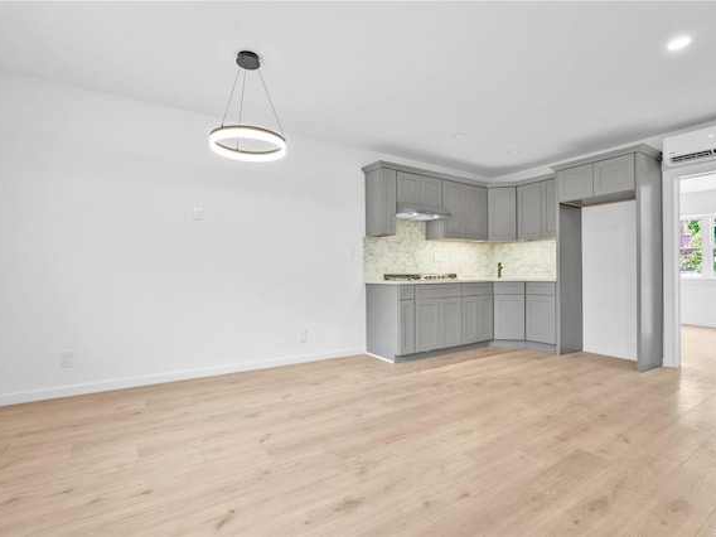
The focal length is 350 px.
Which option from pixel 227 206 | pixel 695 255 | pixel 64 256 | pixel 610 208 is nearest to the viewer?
pixel 64 256

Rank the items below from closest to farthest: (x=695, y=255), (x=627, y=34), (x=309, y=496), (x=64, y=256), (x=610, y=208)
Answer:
(x=309, y=496) < (x=627, y=34) < (x=64, y=256) < (x=610, y=208) < (x=695, y=255)

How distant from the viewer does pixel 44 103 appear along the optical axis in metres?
3.03

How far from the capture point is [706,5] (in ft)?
7.18

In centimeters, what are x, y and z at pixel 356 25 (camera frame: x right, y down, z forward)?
(-1, -162, 237)

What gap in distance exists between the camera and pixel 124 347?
3296mm

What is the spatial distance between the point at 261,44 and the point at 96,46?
1.21 meters

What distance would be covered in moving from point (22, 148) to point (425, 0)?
3371 millimetres

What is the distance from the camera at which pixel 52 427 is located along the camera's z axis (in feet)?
8.14

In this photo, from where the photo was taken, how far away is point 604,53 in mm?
2649

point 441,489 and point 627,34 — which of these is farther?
point 627,34

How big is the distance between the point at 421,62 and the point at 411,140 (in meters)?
1.71

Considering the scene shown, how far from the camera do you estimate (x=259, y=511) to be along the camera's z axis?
5.30 ft

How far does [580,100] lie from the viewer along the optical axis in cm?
339

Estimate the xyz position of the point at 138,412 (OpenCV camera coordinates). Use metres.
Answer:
(-1.71, 1.12, 2.75)

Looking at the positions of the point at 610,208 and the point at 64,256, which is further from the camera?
the point at 610,208

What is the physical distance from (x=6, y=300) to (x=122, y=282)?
0.81 m

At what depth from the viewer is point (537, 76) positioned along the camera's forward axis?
2969 millimetres

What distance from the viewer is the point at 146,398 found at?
3041 mm

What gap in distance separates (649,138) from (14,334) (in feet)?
22.3

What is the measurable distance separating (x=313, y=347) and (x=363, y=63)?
3.06 metres

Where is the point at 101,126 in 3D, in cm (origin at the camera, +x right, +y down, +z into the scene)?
(-235, -130, 324)

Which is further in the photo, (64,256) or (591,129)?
(591,129)
